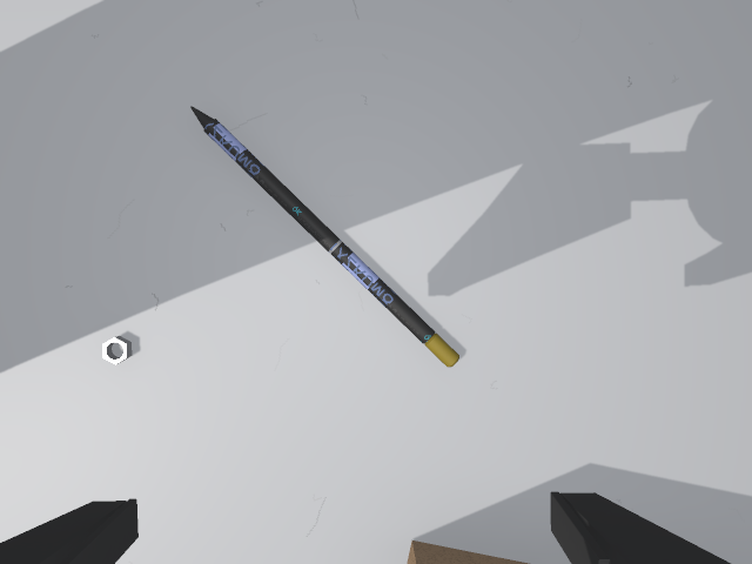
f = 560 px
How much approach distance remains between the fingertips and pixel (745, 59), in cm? 12.2cm.
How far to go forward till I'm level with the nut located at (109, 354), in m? 0.109m.
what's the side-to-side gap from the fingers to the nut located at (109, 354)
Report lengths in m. Left: 0.103m.
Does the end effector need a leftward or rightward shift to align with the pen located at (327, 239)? Left.
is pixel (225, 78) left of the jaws Yes.
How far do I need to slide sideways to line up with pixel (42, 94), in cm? Left: 12.9cm.
